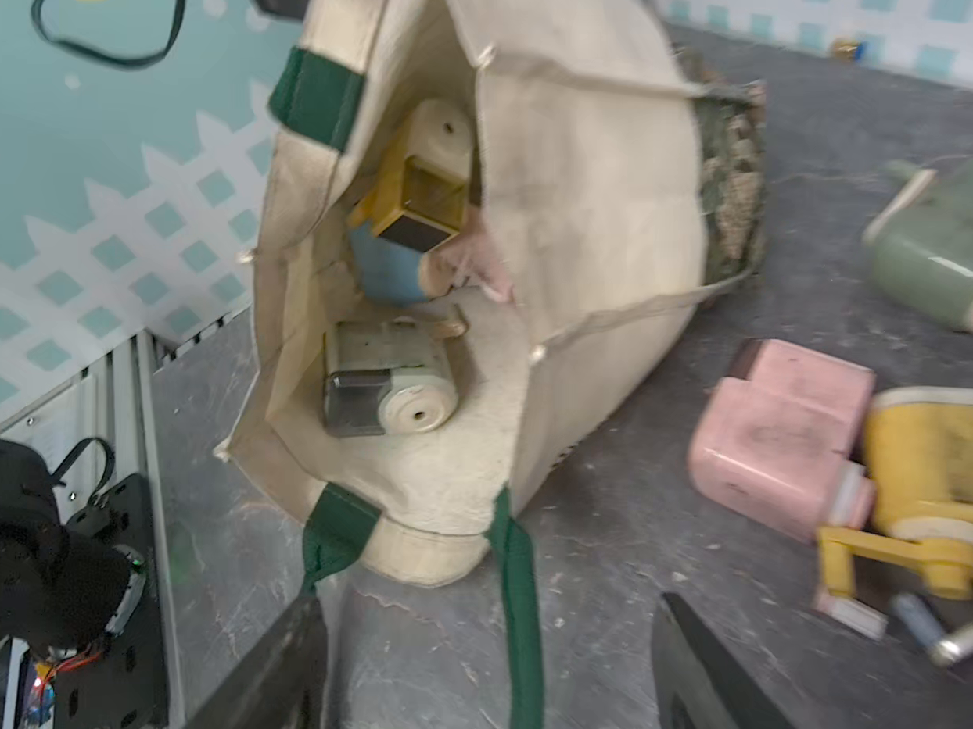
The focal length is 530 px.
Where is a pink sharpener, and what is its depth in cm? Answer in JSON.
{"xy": [777, 432], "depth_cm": 26.0}
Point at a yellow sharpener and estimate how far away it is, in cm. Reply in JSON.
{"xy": [411, 207], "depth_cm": 35.8}
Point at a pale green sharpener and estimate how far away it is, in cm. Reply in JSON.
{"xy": [964, 237], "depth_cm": 29.1}
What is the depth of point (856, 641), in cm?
24.4
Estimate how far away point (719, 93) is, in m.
0.294
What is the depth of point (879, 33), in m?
0.491
